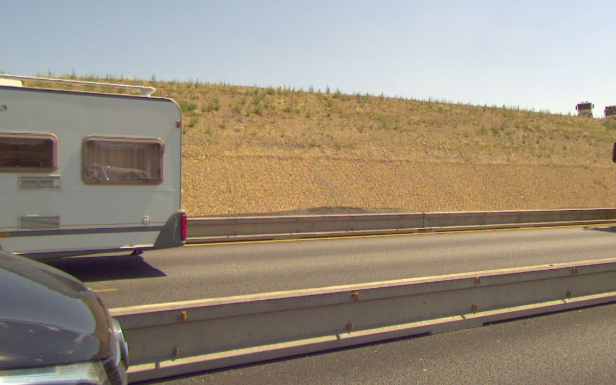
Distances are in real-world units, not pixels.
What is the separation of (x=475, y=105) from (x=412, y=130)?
1839 centimetres

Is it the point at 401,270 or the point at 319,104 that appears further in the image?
the point at 319,104

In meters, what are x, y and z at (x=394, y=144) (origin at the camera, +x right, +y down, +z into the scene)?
(8.28, -4.33, 50.09)

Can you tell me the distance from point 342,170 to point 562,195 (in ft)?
75.9

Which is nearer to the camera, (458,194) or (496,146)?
(458,194)

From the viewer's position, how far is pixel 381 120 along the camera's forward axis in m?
59.2

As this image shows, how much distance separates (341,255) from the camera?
955cm

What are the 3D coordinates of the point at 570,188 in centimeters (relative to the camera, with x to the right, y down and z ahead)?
(2666, -38, 5304)

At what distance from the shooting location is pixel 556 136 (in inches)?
2872

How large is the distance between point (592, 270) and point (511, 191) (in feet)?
147

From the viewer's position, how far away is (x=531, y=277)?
19.3ft

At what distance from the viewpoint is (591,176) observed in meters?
57.4

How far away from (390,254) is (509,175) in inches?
1801

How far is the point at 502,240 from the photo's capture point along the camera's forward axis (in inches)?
467

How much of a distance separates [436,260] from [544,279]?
3189mm

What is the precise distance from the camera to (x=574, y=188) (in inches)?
2097

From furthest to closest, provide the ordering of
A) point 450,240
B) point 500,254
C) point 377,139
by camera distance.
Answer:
point 377,139 > point 450,240 > point 500,254

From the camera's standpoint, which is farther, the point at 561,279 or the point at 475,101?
the point at 475,101

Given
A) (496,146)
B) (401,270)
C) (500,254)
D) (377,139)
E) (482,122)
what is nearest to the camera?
(401,270)

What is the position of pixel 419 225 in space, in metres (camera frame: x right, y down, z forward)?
(3.01, 0.83, 14.13)

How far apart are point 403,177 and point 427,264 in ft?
121

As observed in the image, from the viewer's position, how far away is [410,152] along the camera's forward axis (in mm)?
49799

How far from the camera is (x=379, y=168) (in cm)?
4516
